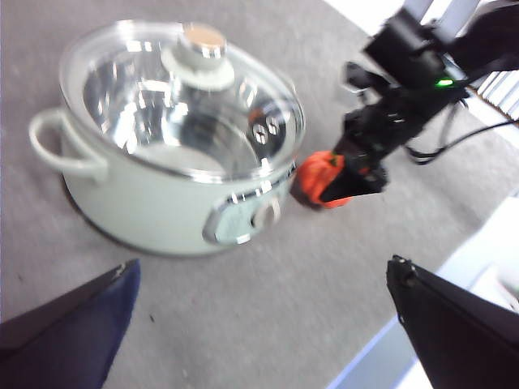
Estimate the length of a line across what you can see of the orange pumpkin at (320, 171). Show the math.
True size ≈ 7.9 cm
Edge pixels: (317, 151), (327, 208)
Size in the image = √((327 − 317)² + (208 − 151)²) = 58 px
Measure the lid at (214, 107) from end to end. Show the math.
True size ≈ 24.7 cm
Edge pixels: (63, 57), (302, 136)
Size in the image = √((302 − 63)² + (136 − 57)²) = 252 px
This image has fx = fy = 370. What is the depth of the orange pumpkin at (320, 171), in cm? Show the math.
Depth = focal length × true size ÷ size in the image = 370 × 7.9 ÷ 58 = 50.4 cm
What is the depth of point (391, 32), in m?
0.35
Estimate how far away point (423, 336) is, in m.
0.11
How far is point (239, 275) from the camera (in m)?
0.42
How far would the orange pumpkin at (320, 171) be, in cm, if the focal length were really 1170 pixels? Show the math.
Depth = focal length × true size ÷ size in the image = 1170 × 7.9 ÷ 58 = 159.4 cm
